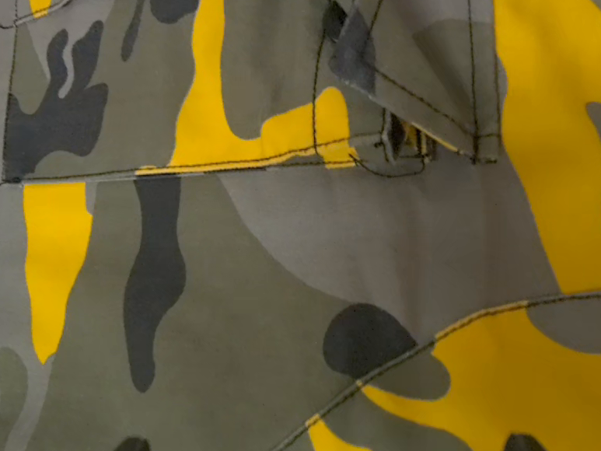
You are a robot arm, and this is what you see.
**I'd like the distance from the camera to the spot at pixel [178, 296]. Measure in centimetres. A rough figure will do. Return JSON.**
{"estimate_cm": 19}

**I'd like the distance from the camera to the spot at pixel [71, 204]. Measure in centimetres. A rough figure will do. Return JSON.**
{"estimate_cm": 22}

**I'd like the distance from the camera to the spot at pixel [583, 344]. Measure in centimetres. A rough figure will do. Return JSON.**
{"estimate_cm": 15}

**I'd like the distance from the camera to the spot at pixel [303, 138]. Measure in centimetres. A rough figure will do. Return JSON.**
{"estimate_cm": 17}

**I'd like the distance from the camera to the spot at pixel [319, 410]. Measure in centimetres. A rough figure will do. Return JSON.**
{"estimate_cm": 17}

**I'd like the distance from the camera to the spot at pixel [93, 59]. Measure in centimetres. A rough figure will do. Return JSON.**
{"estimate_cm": 22}

